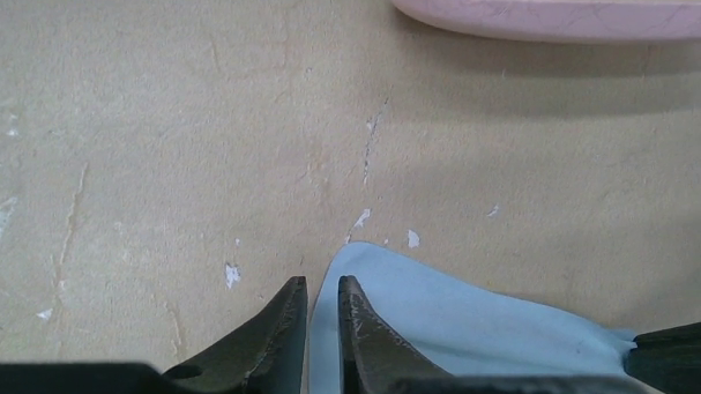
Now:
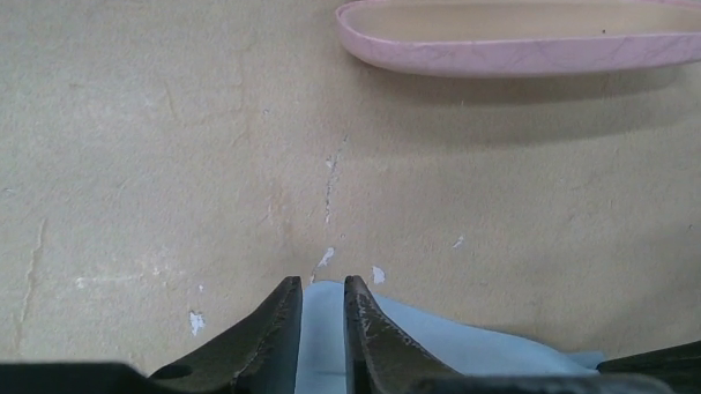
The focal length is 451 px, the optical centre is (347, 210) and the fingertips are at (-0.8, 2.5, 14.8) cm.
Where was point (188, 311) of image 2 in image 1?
[224, 263]
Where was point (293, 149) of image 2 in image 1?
[335, 109]
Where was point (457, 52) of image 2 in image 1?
[513, 10]
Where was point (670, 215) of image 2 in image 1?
out of view
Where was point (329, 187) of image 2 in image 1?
[368, 149]
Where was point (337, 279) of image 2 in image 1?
[371, 242]
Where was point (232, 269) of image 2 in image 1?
[269, 225]
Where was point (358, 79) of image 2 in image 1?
[402, 43]
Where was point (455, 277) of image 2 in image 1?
[489, 246]
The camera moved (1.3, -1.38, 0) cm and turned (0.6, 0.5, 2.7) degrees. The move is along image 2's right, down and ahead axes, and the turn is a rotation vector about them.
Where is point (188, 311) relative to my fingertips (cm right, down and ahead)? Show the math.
Same point in image 1: (224, 263)
Lens distortion: small
With the camera's turn undone = (224, 263) rotated by (-0.6, -0.5, -2.7) degrees = (222, 274)
Shift in y = 274 − 311 = -37 px
Pixels from centre = 274 − 210 = 64 px
Depth = (focal length × move down − pixels from centre × move ahead) ÷ shift = (451 × (-1.38) − 64 × 0) ÷ (-37) = (-622.38 − 0) ÷ (-37) = -622.38 ÷ (-37) = 16.8 cm
Right of the camera = (x − centre x) × depth ÷ focal length = (188 − 347) × 16.8 ÷ 451 = -5.9 cm
Down from the camera = (y − centre y) × depth ÷ focal length = (311 − 210) × 16.8 ÷ 451 = 3.8 cm
From the fingertips = (right, down, depth) − fingertips = (-5.9, 3.8, 16.8) − (-0.8, 2.5, 14.8) = (-5.1, 1.3, 2.0) cm
Would closing now pinch that exact spot? no
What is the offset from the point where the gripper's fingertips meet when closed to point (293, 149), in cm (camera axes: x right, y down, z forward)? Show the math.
Same point in image 1: (335, 109)
Lens distortion: small
With the camera's turn undone = (335, 109) rotated by (-0.6, -0.5, -2.7) degrees = (326, 115)
Shift in y = 115 − 149 = -34 px
Pixels from centre = 115 − 210 = -95 px
Depth = (focal length × move down − pixels from centre × move ahead) ÷ shift = (451 × (-1.38) − (-95) × 0) ÷ (-34) = (-622.38 − 0) ÷ (-34) = -622.38 ÷ (-34) = 18.3 cm
Right of the camera = (x − centre x) × depth ÷ focal length = (293 − 347) × 18.3 ÷ 451 = -2.2 cm
Down from the camera = (y − centre y) × depth ÷ focal length = (149 − 210) × 18.3 ÷ 451 = -2.5 cm
From the fingertips = (right, down, depth) − fingertips = (-2.2, -2.5, 18.3) − (-0.8, 2.5, 14.8) = (-1.4, -5.0, 3.5) cm
Would closing now pinch that exact spot? no
